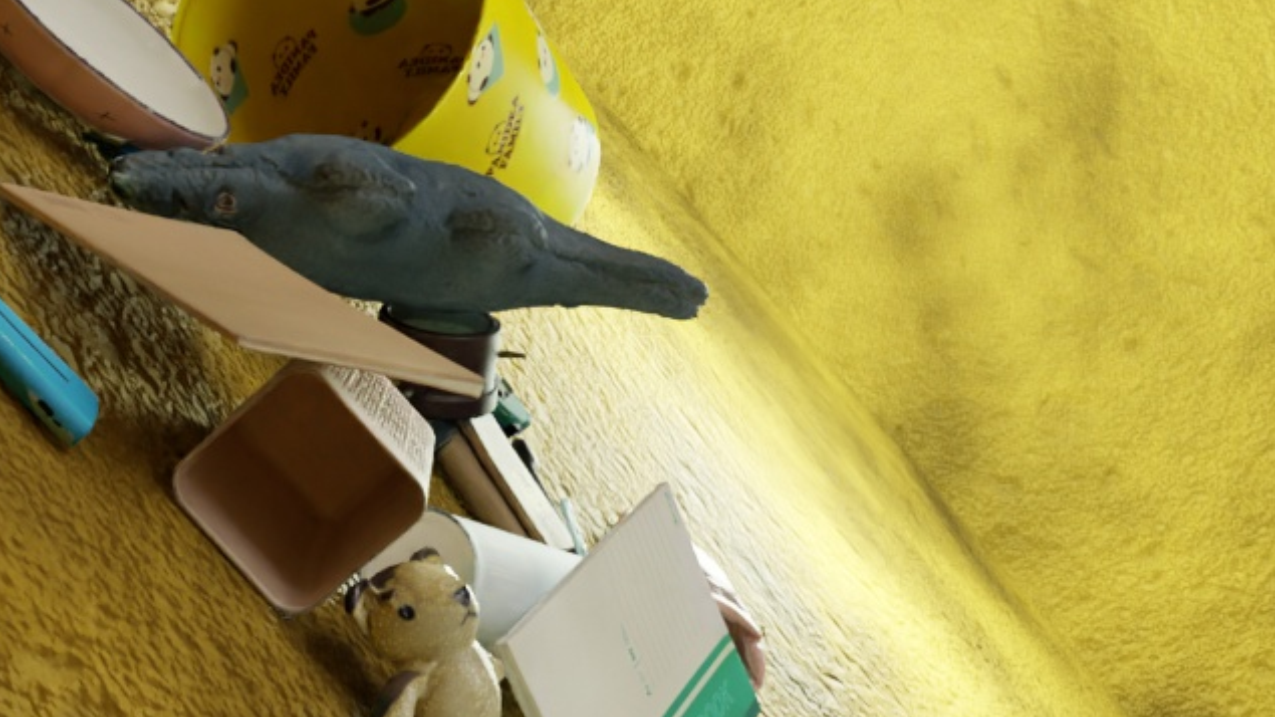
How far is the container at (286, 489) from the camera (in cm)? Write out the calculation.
Endpoints: (226, 557), (403, 395)
Actual span ≈ 11.3 cm
Span in pixels = √((403 - 226)² + (557 - 395)²) = 240 px
Focal length ≈ 1840 px
Depth = focal length · actual span / span in pixels = 1840 · 11.3 / 240 = 86.6 cm
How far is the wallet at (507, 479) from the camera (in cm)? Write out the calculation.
Endpoints: (473, 420), (558, 548)
Actual span ≈ 9.6 cm
Span in pixels = √((558 - 473)² + (548 - 420)²) = 154 px
Depth = focal length · actual span / span in pixels = 1840 · 9.6 / 154 = 114.7 cm
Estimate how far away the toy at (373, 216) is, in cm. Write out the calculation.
Endpoints: (115, 159), (696, 315)
Actual span ≈ 34.8 cm
Span in pixels = √((696 - 115)² + (315 - 159)²) = 602 px
Depth = focal length · actual span / span in pixels = 1840 · 34.8 / 602 = 106.4 cm
